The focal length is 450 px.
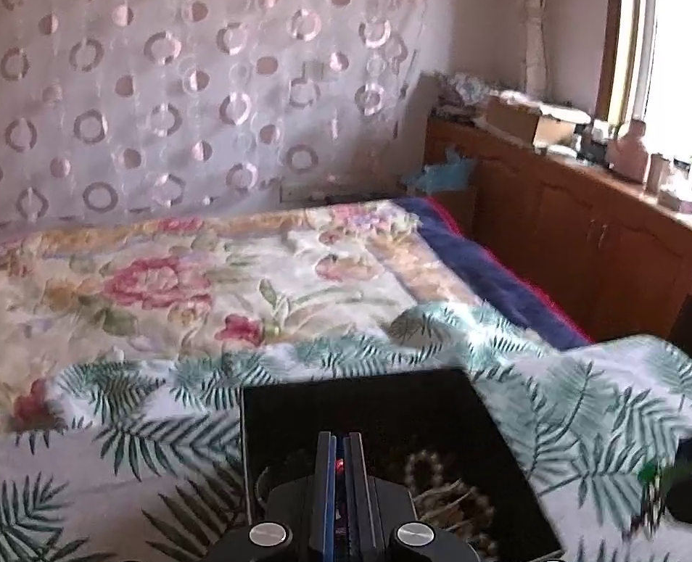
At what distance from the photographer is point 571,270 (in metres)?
1.47

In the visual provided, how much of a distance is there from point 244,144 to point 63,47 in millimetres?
947

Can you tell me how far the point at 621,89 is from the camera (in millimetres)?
1583

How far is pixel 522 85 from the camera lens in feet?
6.15

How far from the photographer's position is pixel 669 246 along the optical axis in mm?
1082

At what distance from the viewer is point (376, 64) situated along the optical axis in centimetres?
192.1

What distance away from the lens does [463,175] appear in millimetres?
1875

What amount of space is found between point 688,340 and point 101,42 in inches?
94.68

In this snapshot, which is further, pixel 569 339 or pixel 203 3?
pixel 203 3

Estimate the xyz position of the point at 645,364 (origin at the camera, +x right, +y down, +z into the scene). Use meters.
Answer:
(0.287, 0.071, 0.353)

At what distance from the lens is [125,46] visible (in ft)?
4.91

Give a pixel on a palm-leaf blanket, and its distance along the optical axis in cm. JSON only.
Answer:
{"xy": [65, 494], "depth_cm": 20.5}

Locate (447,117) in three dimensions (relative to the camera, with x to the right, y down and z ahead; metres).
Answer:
(0.497, -0.812, 2.063)

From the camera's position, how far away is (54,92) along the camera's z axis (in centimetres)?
145.2

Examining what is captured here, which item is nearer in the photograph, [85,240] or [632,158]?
[85,240]

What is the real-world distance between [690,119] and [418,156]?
137.2 centimetres

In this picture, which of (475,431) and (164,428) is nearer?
(475,431)

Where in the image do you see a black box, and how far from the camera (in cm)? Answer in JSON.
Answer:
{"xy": [458, 415], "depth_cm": 24.2}

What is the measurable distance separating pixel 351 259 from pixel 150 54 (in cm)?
128.3
